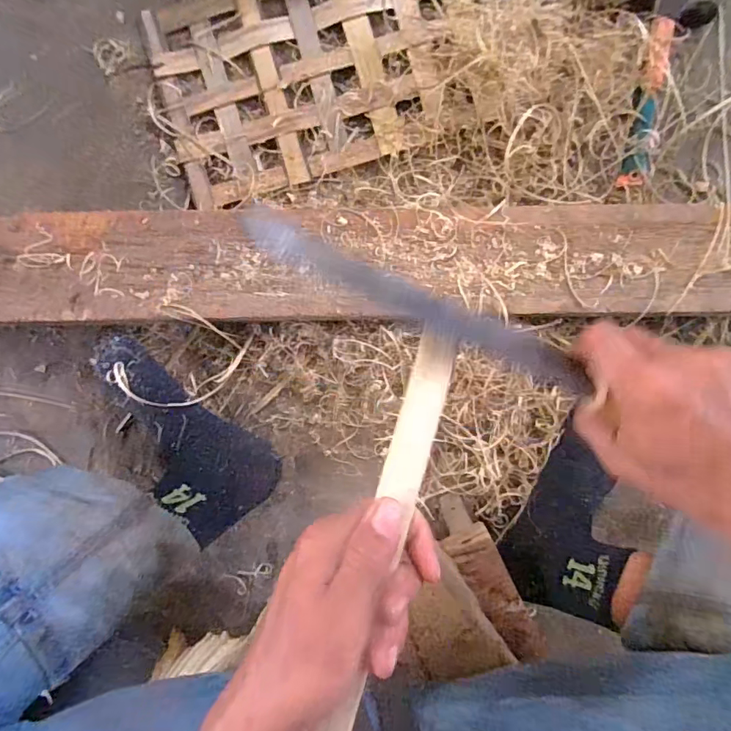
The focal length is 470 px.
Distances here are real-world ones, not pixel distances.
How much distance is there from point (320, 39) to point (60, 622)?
58.1cm

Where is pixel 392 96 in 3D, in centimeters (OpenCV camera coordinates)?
(2.9, -29.0, 50.2)

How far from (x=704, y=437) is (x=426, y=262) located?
31.7 centimetres

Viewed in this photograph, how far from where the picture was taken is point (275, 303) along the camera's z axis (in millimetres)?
485

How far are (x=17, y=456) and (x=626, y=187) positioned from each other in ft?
2.422

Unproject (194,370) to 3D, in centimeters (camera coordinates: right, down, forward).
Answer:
(-19.5, 0.5, 53.9)

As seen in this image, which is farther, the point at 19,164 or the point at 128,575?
the point at 19,164

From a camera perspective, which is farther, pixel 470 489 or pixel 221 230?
pixel 470 489

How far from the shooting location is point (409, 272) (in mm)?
487

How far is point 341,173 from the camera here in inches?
20.40

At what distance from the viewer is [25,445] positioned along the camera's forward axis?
546 millimetres

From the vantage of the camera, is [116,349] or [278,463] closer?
[116,349]

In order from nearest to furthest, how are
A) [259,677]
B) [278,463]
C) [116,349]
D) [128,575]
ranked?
[259,677] < [128,575] < [116,349] < [278,463]

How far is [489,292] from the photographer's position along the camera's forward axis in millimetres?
481

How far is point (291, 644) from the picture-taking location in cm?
21.2

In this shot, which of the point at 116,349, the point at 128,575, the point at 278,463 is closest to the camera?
the point at 128,575

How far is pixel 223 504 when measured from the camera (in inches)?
18.08

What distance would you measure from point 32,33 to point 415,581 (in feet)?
2.193

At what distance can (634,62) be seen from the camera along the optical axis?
461mm

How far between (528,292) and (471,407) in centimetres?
13.7

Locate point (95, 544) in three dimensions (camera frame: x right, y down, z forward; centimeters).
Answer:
(-20.4, 13.5, 36.1)

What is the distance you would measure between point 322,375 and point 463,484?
20.0 cm

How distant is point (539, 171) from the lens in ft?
1.666
